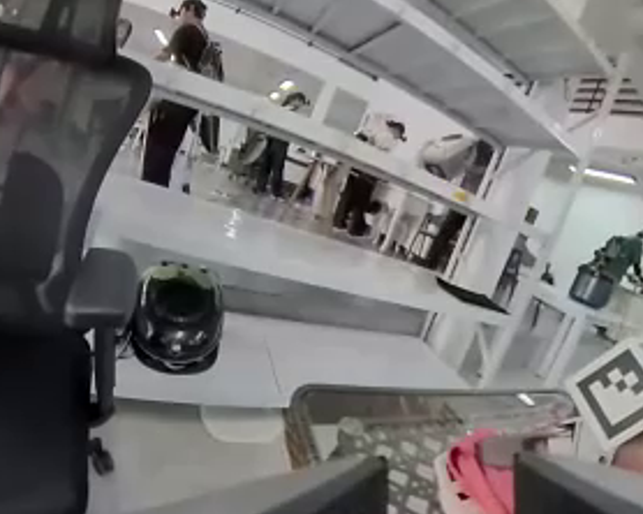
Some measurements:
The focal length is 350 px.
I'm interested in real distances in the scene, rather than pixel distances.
[request] Could you work out the distance between the spot at pixel [232, 272] and the spot at pixel [627, 197]?
[reply] Straight line: 17.0 feet.
[request] need distance the spot at pixel [415, 12] to the spot at pixel [283, 126]
[reply] Roughly 1.6 feet in a straight line.
[request] Next, the distance between the spot at pixel [468, 258] and the spot at pixel [306, 241].
[reply] Around 3.2 feet.
[request] Tell me whether the spot at pixel [283, 126] is closer to the camera than the spot at pixel [306, 241].
[reply] Yep
[request] What is the distance between the camera and the spot at pixel [627, 197]?
[reply] Roughly 12.1 feet.
[request] Let me know the depth of the spot at pixel [415, 12].
[reply] 2.9 feet.
[request] ok so the spot at pixel [468, 258] and the spot at pixel [230, 318], which one is further away from the camera in this shot
[reply] The spot at pixel [468, 258] lies farther out.
[request] Looking at this photo, what's the depth of the spot at pixel [232, 272]?
[reply] That's 5.4 feet.
